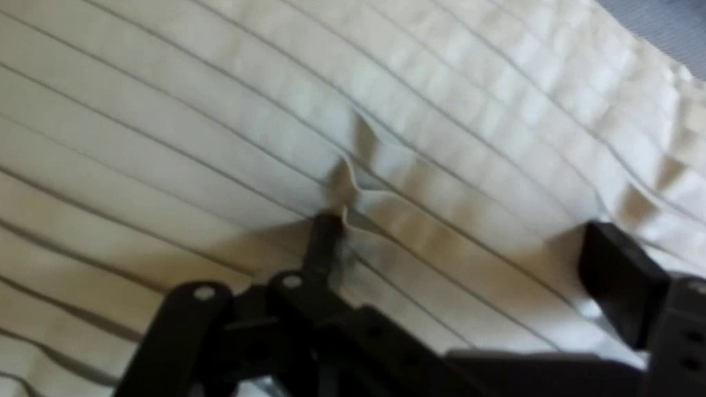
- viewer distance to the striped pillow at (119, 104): 15cm
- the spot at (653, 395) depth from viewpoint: 7cm
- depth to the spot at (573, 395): 9cm
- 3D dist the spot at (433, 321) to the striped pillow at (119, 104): 11cm
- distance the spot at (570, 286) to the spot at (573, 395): 8cm
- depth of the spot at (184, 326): 10cm
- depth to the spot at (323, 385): 10cm
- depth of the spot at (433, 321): 16cm
